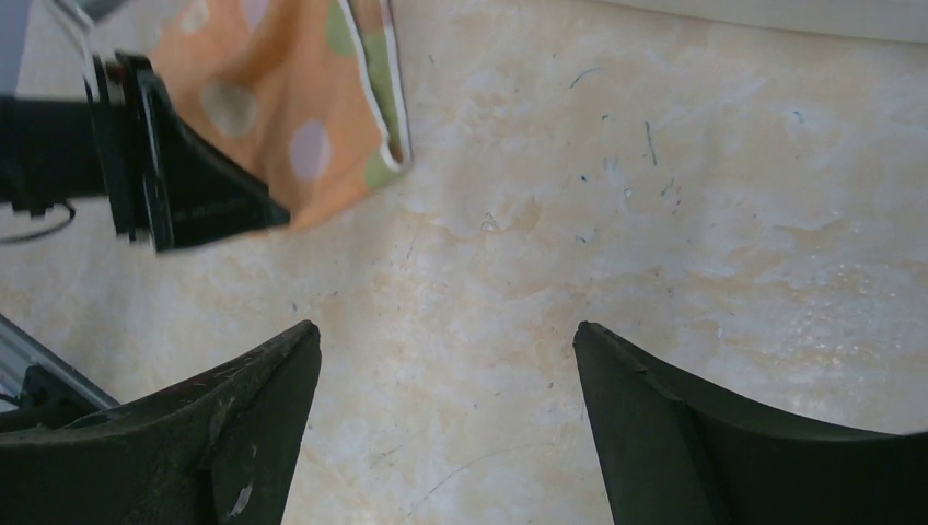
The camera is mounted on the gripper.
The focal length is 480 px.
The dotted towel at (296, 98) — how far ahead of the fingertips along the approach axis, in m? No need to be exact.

0.25 m.

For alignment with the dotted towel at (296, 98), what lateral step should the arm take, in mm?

Left 126 mm.

